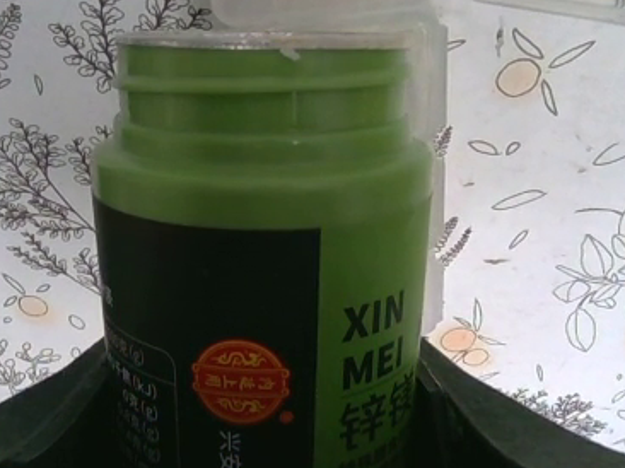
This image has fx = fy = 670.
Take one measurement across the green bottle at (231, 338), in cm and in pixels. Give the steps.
Real size ≈ 4.5 cm
Opposite edges: (106, 338), (419, 338)
Size in the image = 419 - 106 = 313 px
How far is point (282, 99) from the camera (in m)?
0.077
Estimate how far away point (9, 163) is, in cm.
16.6
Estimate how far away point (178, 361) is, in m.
0.086
